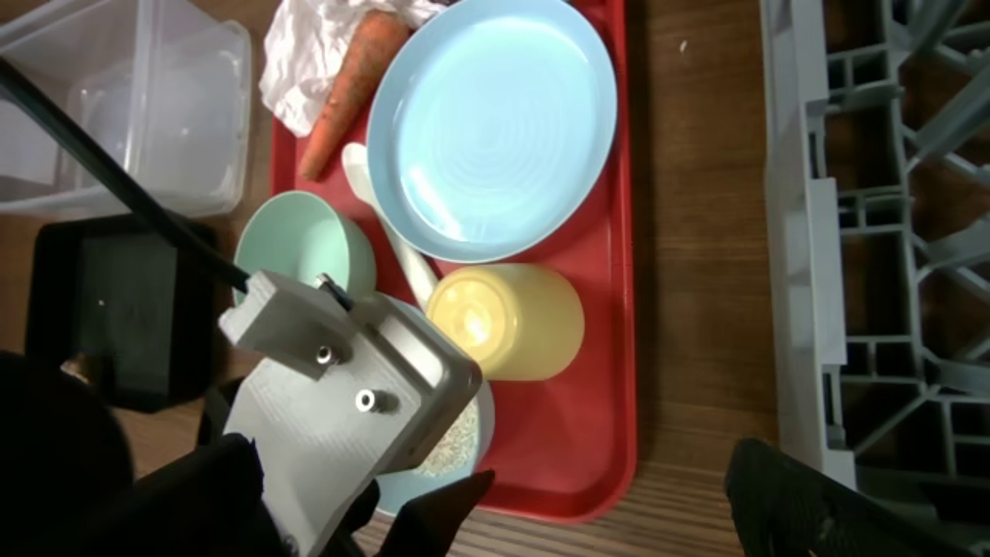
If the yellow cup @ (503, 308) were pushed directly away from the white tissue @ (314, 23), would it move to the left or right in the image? right
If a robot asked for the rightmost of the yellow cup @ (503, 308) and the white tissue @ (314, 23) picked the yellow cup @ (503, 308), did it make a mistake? no
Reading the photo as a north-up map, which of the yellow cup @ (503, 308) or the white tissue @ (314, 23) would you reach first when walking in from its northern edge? the white tissue
